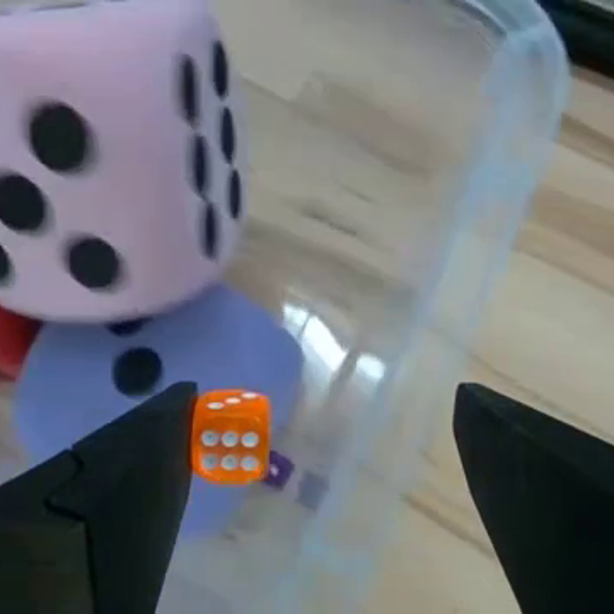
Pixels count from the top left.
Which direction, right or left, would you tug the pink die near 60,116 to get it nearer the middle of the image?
Right.
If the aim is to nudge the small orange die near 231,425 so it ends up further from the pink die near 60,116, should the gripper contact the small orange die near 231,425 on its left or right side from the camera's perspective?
Left.
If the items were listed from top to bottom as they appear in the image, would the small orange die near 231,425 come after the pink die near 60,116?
Yes.
